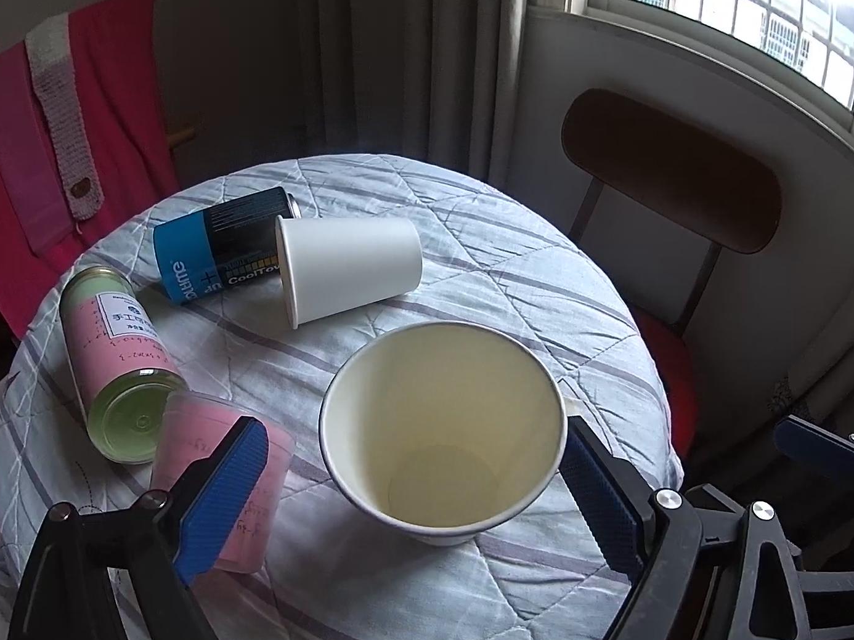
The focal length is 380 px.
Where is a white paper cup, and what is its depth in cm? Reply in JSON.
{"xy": [336, 263], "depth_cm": 21.6}
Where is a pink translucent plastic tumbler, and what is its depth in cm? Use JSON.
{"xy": [199, 421], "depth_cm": 13.4}
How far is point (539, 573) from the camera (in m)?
0.138
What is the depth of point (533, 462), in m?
0.112
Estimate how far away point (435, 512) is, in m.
0.147
